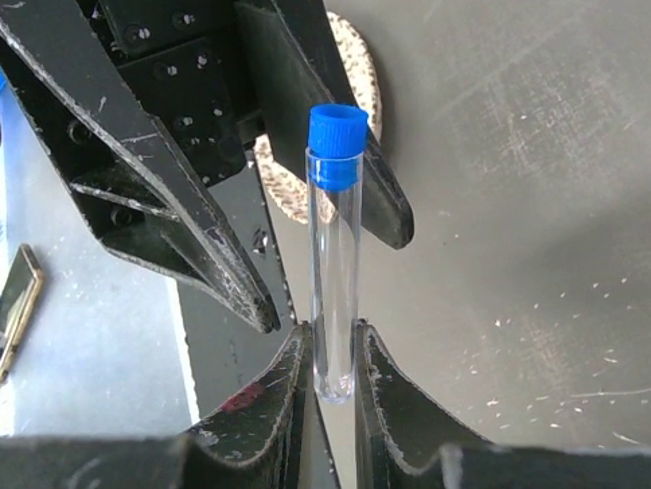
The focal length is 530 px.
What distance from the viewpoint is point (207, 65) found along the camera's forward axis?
0.173 meters

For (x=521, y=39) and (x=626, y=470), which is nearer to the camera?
(x=626, y=470)

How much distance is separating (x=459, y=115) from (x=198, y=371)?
0.904 feet

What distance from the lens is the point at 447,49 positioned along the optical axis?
12.70 inches

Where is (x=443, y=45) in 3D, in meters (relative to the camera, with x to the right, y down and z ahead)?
(0.073, -0.122, 0.325)

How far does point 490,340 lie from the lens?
0.895ft

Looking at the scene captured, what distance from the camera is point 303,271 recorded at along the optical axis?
14.56 inches

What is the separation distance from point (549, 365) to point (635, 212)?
83 mm

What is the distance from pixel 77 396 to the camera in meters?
0.543

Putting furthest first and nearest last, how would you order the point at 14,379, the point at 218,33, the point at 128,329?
1. the point at 14,379
2. the point at 128,329
3. the point at 218,33

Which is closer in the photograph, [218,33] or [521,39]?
[218,33]

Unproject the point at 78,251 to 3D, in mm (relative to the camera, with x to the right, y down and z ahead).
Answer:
(-272, 8, 593)

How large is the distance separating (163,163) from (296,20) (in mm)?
56

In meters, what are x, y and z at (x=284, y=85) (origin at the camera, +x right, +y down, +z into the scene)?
(-0.012, -0.049, 0.165)

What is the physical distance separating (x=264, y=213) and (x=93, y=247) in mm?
261

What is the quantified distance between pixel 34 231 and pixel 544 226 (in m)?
0.639

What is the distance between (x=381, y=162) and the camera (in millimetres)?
146

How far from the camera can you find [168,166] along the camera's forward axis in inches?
5.19

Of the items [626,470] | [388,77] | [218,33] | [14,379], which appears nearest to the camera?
[626,470]

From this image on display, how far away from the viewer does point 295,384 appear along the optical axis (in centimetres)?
9.9

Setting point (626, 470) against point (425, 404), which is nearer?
point (626, 470)

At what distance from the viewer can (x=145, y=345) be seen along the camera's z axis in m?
0.475

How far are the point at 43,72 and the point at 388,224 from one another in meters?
0.094
